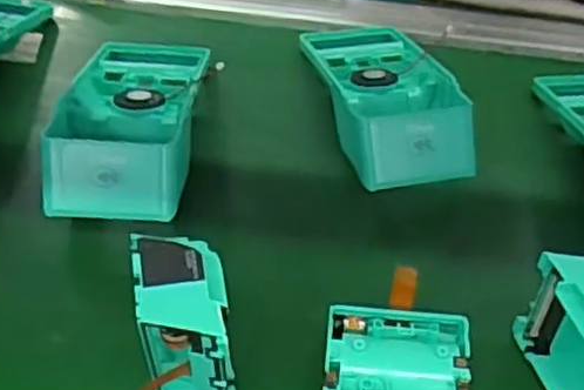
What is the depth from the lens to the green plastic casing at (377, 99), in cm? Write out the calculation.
Opposite edges: (299, 36), (475, 174)
Real size across the line of sight ≈ 15.8 cm
Size in the image = sqrt((475 - 299)^2 + (174 - 36)^2) = 224 px
Focal length ≈ 750 px
Distance from the camera = focal length * real size / size in the image = 750 * 15.8 / 224 = 52.9 cm
